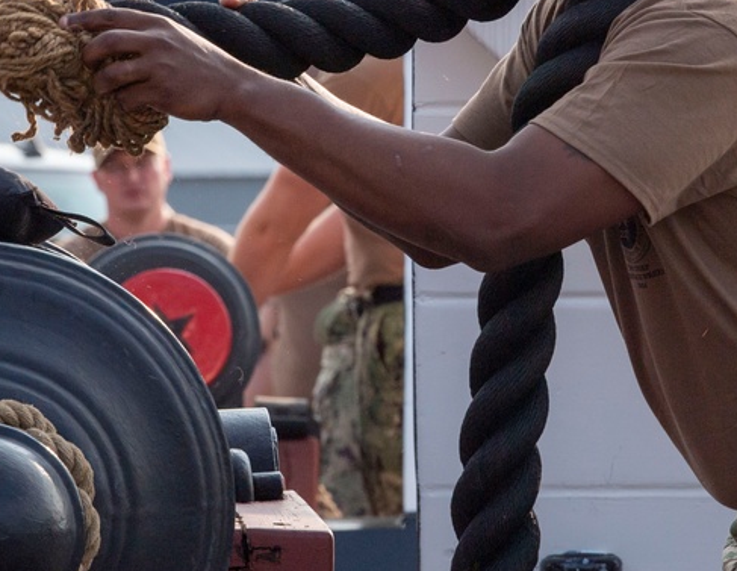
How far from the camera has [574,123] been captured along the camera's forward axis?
2.40m

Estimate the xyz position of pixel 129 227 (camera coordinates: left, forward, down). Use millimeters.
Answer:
(683, 6172, -164)

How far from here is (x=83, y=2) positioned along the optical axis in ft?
8.12

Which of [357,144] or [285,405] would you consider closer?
[357,144]

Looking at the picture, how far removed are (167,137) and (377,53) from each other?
36.1ft

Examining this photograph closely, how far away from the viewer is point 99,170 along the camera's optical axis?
6021 mm

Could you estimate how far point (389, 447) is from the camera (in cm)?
664

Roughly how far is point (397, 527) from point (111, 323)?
302cm

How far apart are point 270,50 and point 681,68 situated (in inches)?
22.6

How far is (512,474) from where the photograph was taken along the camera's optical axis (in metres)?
2.75

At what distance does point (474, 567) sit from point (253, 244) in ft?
12.5

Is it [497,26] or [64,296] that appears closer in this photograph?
[64,296]

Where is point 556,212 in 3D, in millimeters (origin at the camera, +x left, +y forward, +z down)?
(-206, 2387, -80)

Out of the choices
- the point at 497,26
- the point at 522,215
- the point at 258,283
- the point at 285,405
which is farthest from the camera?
the point at 258,283

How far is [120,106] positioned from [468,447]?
67cm

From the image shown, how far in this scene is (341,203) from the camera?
8.12 ft

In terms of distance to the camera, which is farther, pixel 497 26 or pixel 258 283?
pixel 258 283

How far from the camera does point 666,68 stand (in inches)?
95.3

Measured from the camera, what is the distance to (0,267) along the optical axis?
239 centimetres

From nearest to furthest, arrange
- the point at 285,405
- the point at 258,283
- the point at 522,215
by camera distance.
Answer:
the point at 522,215 → the point at 285,405 → the point at 258,283

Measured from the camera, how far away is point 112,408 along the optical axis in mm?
2366

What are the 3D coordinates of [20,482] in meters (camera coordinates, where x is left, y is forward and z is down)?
(0.35, 2.17, 0.20)

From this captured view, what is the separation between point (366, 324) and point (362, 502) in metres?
0.58
